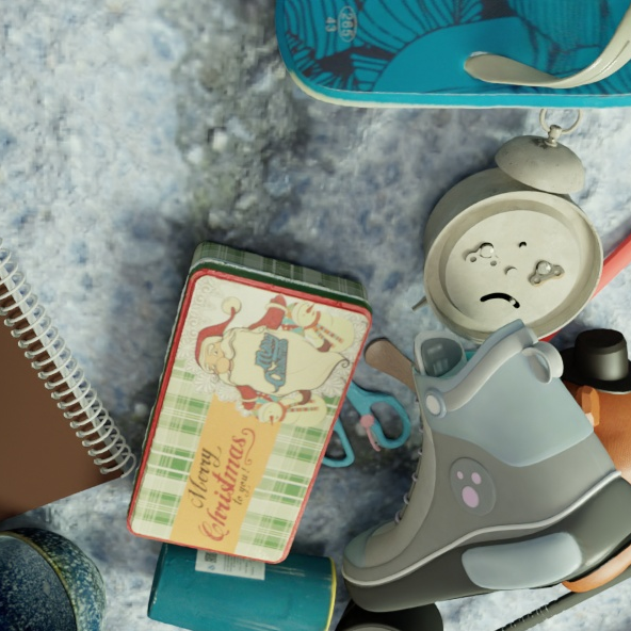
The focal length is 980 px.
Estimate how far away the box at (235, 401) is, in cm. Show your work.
Edge pixels: (288, 263), (212, 552)
Real span ≈ 19.1 cm
Span in the image = √((288 - 212)² + (552 - 263)²) = 299 px
Distance = focal length · real span / span in the image = 980 · 19.1 / 299 = 62.6 cm
